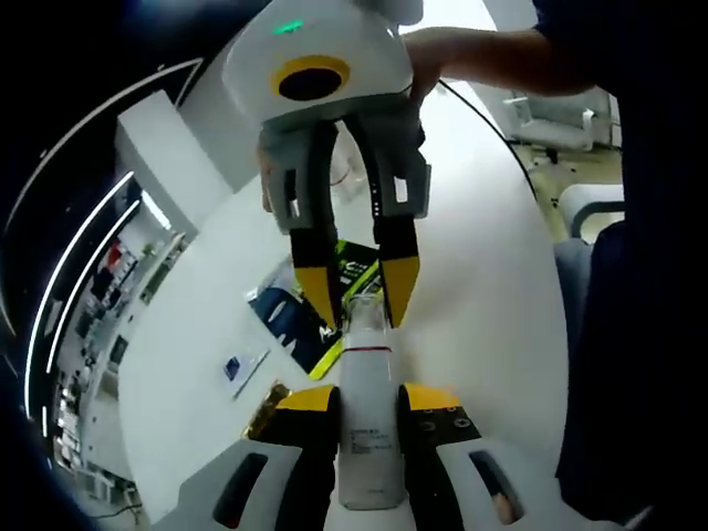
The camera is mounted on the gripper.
the camera and the white bottle located at [365, 426] more than 20 centimetres apart?
Answer: no
Camera-to-pixel [436, 181] range?
Answer: Depth: 24.9 centimetres.
In this picture, how far from the camera is pixel [253, 373]?
Answer: Depth: 17.8 centimetres.
Find the depth of pixel [303, 318].
Answer: 19.3 centimetres from the camera.
